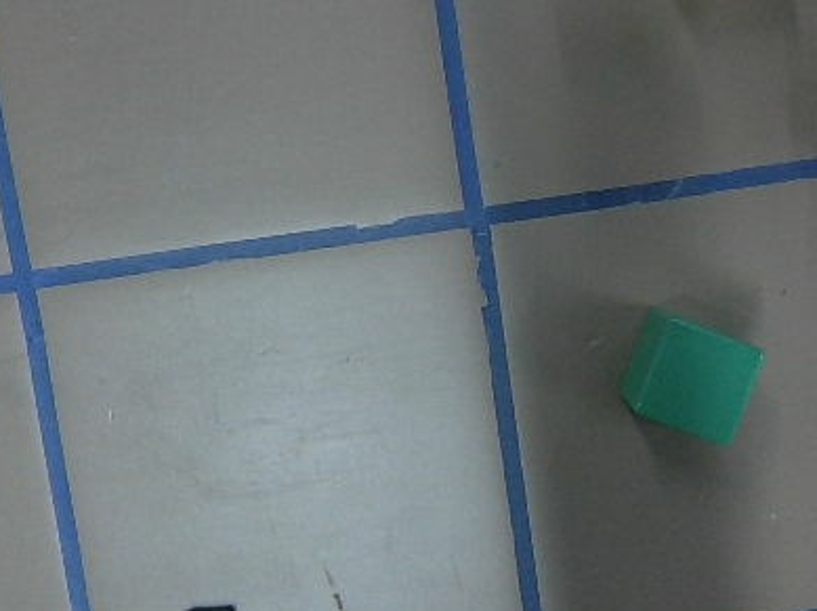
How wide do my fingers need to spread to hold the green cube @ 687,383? about 5.6cm
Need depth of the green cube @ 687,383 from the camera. about 46.3cm
